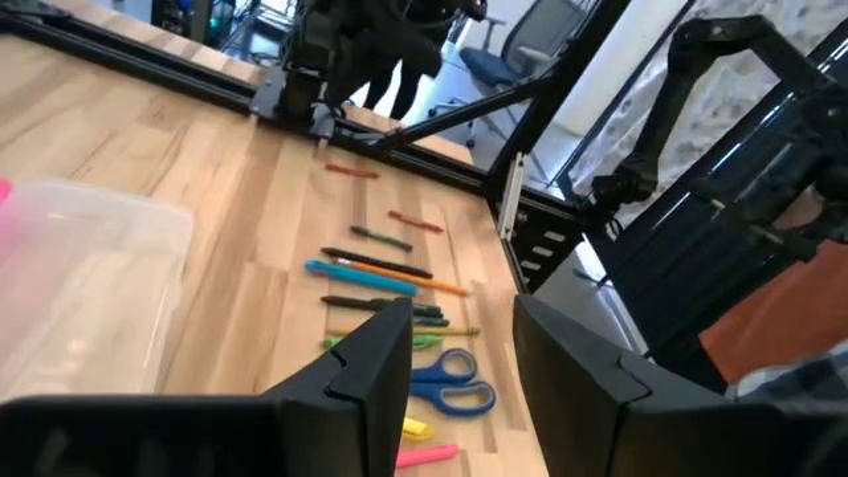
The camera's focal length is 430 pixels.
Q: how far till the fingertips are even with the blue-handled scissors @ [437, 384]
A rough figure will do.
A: 26 cm
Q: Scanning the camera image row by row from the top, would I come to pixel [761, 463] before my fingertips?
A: no
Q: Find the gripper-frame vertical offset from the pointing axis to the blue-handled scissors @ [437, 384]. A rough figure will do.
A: down by 23 cm
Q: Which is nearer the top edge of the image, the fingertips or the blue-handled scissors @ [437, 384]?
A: the fingertips
